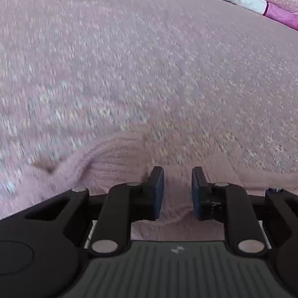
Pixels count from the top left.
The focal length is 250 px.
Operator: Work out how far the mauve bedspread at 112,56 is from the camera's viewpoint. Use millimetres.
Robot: 354 mm.
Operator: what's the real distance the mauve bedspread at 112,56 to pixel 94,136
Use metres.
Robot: 0.163 m.
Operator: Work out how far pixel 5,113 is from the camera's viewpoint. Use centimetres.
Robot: 24.1 cm.
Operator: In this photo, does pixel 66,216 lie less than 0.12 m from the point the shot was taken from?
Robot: Yep.
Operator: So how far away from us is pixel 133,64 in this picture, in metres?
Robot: 0.347 m.
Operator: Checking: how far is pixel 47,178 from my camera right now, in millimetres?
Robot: 185 mm.
